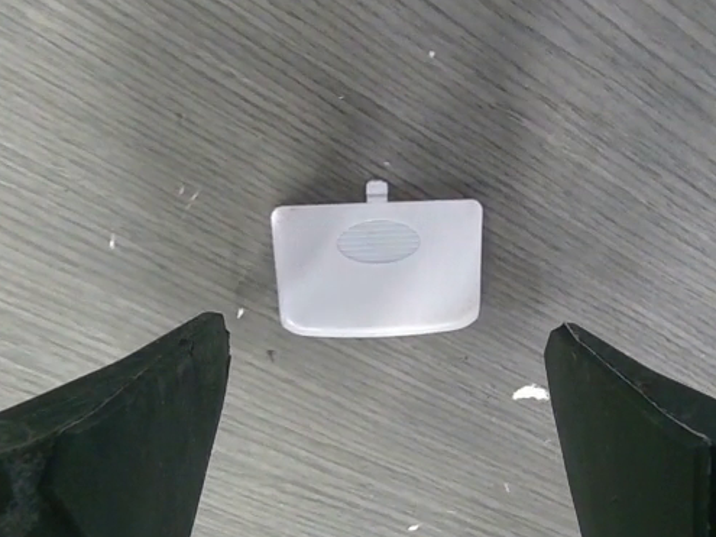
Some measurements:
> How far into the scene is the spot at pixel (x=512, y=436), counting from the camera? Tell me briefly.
I'd say 18.3cm.
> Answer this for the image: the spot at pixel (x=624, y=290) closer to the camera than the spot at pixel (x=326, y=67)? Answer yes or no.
No.
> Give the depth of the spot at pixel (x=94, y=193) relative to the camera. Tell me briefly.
Looks like 14.6cm.
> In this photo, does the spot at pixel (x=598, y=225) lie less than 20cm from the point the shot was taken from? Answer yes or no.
Yes.
